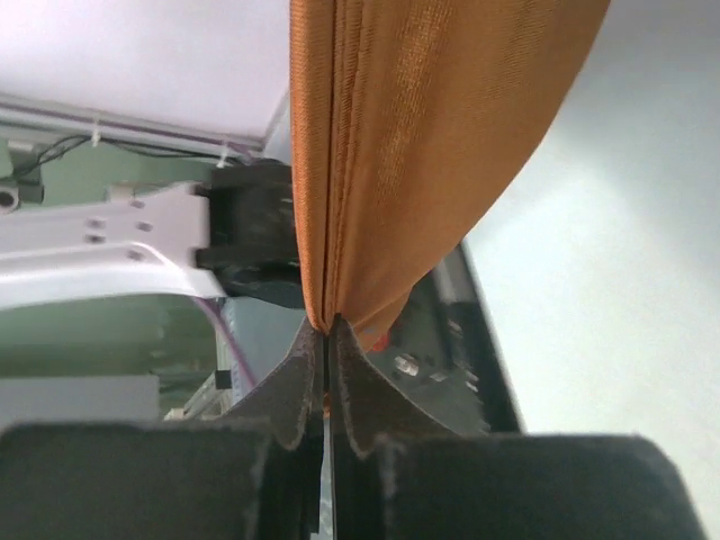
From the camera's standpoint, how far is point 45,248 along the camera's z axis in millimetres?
274

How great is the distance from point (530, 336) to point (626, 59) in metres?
0.146

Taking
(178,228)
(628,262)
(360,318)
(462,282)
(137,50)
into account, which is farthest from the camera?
(137,50)

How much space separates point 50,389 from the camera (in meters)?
1.579

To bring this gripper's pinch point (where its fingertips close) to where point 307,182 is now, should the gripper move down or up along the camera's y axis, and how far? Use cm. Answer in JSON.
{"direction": "up", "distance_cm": 3.7}

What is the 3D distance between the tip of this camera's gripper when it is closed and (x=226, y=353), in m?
0.685

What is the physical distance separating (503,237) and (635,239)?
7.9 cm

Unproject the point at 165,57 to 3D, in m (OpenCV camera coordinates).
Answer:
(-0.221, -0.241, 0.536)

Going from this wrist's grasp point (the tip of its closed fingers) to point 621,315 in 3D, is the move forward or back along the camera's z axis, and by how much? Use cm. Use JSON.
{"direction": "forward", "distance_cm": 8.1}

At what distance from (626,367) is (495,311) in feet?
0.269

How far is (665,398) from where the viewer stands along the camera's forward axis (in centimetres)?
21.2

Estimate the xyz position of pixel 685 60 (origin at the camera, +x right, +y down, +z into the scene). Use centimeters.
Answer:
(13.8, -8.9, 21.3)

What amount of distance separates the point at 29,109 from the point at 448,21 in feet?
2.027

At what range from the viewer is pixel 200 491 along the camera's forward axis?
30 mm

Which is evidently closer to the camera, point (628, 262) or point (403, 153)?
point (403, 153)

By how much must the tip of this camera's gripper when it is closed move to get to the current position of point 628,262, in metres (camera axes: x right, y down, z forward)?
(0.133, -0.020, 0.080)

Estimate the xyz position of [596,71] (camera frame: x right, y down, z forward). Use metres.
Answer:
(0.118, -0.100, 0.248)

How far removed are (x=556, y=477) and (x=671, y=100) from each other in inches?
9.38

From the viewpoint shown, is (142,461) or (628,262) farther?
(628,262)

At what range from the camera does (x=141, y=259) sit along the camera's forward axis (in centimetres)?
28.1

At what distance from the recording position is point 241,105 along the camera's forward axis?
623 millimetres

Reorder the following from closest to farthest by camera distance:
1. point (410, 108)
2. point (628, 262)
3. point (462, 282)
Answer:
point (410, 108) < point (628, 262) < point (462, 282)

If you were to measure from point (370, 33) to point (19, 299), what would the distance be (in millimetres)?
297

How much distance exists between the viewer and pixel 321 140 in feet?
0.349

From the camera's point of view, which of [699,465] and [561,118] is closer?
[699,465]

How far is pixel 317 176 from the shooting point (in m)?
0.112

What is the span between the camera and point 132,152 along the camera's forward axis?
66.1 cm
